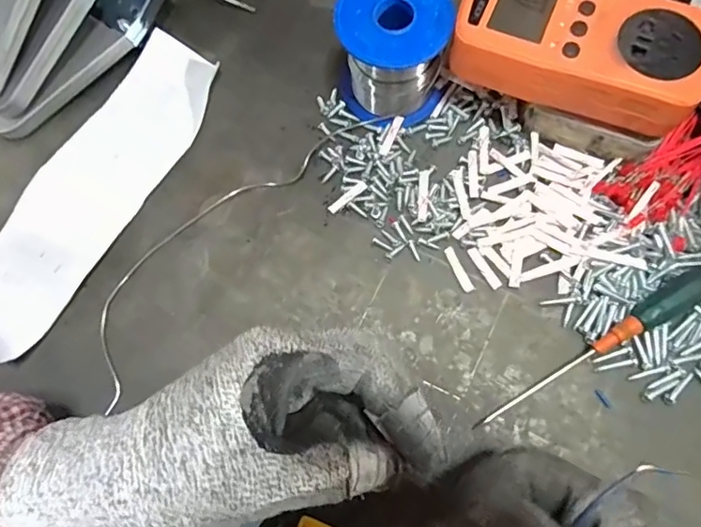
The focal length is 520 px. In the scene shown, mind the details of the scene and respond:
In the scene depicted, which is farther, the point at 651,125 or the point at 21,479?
the point at 651,125

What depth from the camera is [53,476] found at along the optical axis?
0.188 meters

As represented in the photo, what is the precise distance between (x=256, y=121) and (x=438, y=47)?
0.404 feet

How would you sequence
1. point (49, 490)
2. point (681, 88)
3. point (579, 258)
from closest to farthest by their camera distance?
point (49, 490) → point (681, 88) → point (579, 258)

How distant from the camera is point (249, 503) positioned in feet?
0.582

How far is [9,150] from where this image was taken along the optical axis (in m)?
0.333

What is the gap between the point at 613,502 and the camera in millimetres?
186

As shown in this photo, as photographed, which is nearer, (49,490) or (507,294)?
(49,490)

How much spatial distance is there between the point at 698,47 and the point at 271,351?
25.4 cm

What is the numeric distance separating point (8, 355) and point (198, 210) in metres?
0.126

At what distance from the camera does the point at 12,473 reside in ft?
0.619

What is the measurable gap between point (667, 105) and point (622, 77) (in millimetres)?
26

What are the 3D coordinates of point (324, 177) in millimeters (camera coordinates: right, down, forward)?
(-15, -52, 320)

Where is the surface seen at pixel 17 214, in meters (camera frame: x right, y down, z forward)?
(-0.194, -0.028, 0.312)

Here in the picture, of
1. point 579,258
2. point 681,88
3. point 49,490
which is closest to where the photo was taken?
point 49,490

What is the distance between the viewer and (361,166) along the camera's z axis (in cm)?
31.9

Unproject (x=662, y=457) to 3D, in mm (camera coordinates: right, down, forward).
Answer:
(162, 101, 263)

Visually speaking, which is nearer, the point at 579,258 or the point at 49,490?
the point at 49,490

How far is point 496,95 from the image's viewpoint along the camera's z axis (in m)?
0.324

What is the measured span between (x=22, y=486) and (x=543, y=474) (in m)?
0.192

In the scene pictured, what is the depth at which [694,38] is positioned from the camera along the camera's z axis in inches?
10.22

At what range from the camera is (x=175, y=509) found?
17.7 centimetres

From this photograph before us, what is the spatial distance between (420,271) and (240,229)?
0.358 ft
